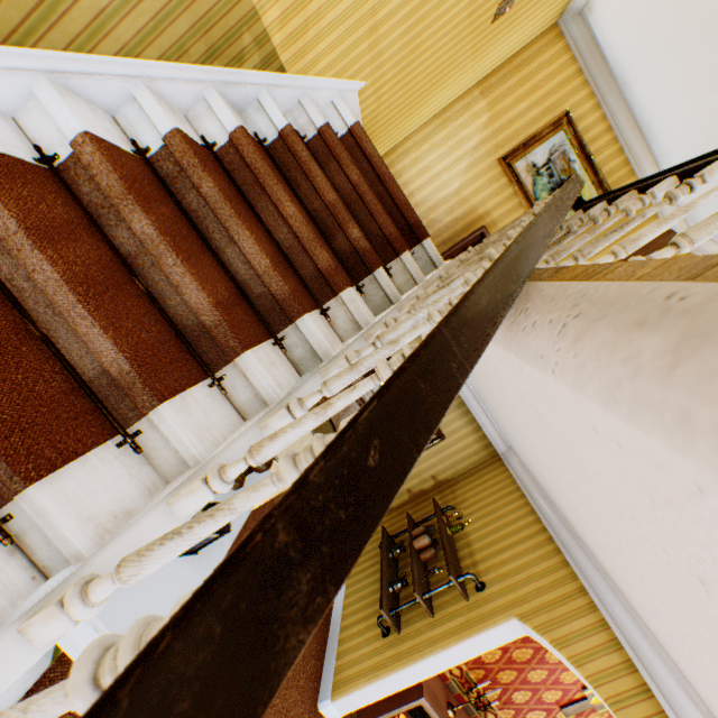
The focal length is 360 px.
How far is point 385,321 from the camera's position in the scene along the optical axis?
2035 mm

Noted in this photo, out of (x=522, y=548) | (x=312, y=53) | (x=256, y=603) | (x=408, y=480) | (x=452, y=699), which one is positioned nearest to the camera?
(x=256, y=603)

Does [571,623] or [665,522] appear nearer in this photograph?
[665,522]

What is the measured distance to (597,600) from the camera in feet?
9.91

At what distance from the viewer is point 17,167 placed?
52.2 inches

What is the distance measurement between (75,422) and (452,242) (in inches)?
192

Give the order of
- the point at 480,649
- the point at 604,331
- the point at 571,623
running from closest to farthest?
the point at 604,331, the point at 571,623, the point at 480,649

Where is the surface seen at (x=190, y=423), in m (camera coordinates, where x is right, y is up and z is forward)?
(-0.64, -0.25, 1.37)

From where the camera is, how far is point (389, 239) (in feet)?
8.90

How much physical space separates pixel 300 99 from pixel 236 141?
88 centimetres

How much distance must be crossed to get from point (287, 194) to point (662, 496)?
209 centimetres

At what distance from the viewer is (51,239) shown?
1267 millimetres

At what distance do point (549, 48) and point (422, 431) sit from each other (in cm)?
602

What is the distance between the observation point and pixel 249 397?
1.67 metres

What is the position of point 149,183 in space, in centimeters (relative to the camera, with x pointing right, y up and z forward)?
(-98, 82, 167)

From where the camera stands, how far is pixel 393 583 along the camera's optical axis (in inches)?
169

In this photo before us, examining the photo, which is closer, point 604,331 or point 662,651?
point 604,331

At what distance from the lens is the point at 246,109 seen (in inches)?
91.7

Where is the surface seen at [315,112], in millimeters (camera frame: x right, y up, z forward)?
(-310, 1767, 2576)

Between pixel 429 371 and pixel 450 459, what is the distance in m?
5.48

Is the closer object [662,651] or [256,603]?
[256,603]

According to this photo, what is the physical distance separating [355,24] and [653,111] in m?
4.14

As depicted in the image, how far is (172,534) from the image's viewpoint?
0.83m
